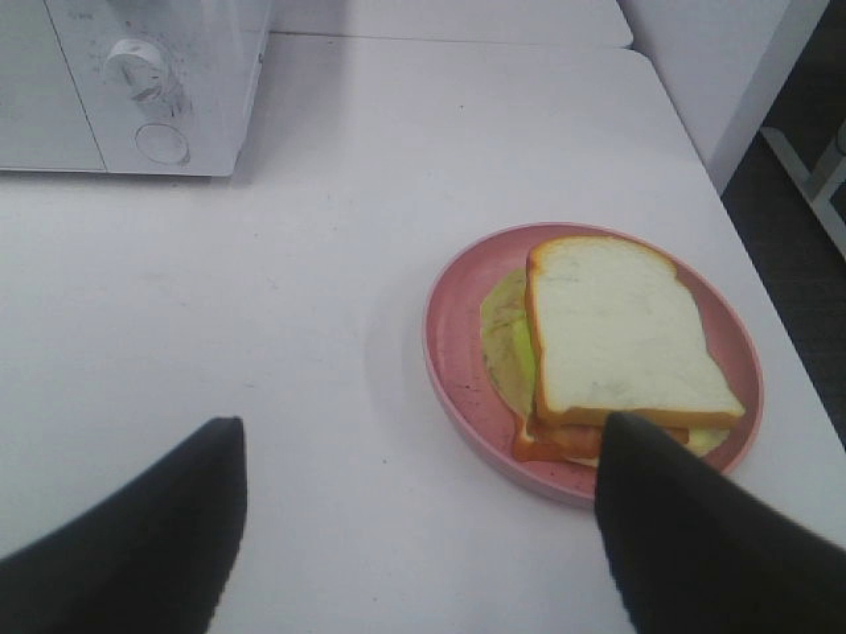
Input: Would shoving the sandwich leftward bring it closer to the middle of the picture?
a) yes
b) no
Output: a) yes
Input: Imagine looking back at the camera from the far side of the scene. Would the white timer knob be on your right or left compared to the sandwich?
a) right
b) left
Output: a) right
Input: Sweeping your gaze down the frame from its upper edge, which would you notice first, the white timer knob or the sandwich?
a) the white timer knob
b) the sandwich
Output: a) the white timer knob
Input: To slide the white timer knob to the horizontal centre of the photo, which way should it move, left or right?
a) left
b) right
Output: b) right
